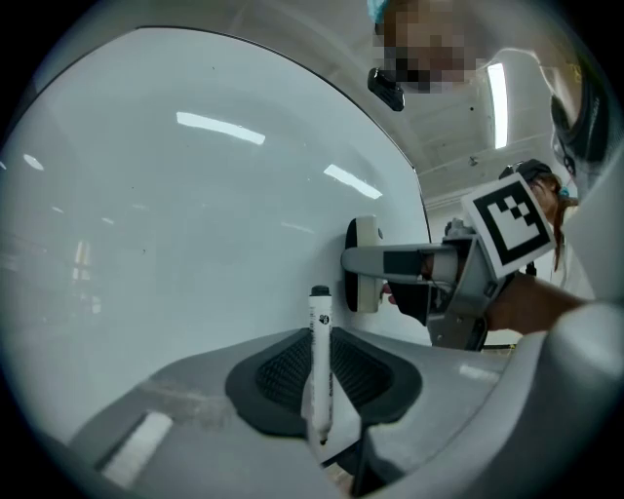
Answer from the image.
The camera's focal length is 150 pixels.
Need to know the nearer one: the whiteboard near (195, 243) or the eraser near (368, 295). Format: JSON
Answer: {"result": "whiteboard"}
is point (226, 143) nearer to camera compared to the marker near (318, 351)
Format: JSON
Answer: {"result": false}
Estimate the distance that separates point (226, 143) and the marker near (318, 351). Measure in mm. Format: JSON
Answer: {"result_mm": 222}
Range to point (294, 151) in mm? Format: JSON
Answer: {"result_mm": 183}
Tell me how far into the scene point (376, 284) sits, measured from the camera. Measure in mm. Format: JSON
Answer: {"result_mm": 142}
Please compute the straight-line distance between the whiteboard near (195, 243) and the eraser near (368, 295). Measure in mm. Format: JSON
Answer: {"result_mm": 167}
